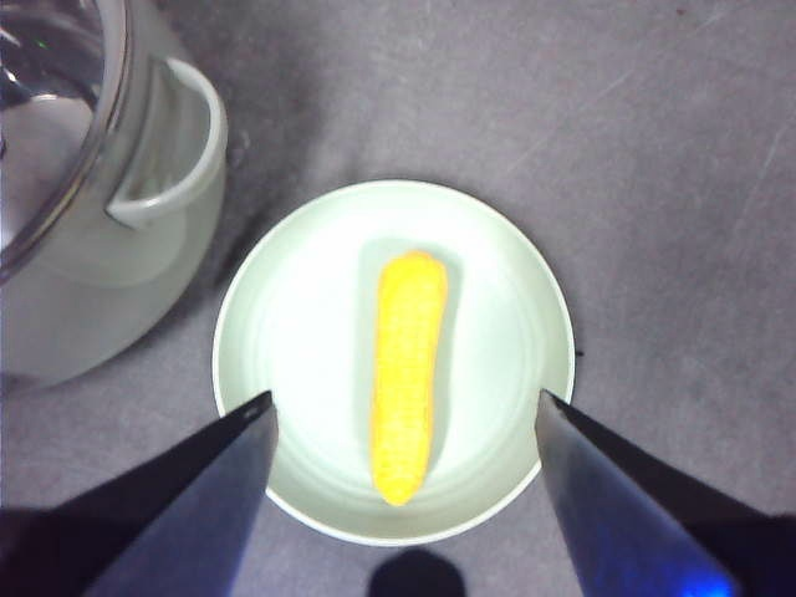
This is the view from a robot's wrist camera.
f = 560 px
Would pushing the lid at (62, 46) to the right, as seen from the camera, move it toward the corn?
Yes.
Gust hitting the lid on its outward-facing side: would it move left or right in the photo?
Right.
